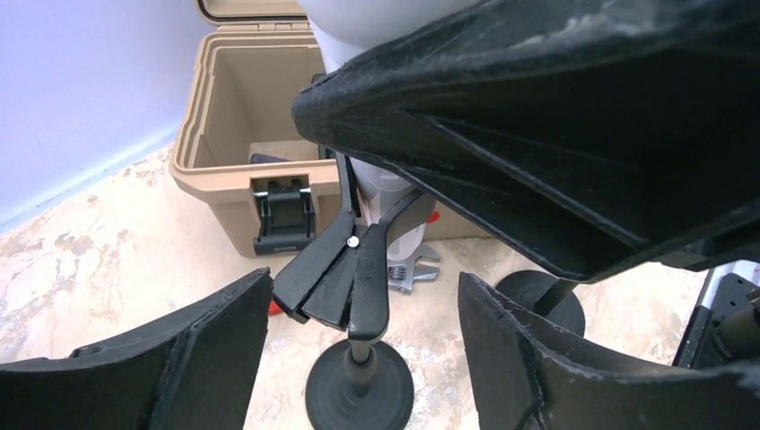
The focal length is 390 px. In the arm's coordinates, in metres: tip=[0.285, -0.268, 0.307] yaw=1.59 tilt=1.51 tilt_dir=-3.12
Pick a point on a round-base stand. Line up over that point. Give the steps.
Round-base stand: pixel (349, 405)
Where the gripper would land: (365, 281)
Error right in the picture ~ -0.018 m
Error up in the picture ~ 0.016 m, after correcting for the viewing angle (in raw pixels, the point is below the landing spot)
Picture right, in the arm's axes = (cos(yaw), sin(yaw)) = (cos(1.59), sin(1.59)) = (-0.019, 1.000)
Picture up, in the arm's axes = (-sin(yaw), cos(yaw)) = (-1.000, -0.019)
Move = error right * picture right + error up * picture up = -0.018 * (-0.019, 1.000) + 0.016 * (-1.000, -0.019) = (-0.016, -0.018) m
Target = tip + move = (0.285, -0.268) + (-0.016, -0.018) = (0.269, -0.286) m
Length of the move = sqrt((-0.016)**2 + (-0.018)**2) = 0.024 m
Lined up to begin with (within 0.02 m)? 0.024 >= 0.02, so no
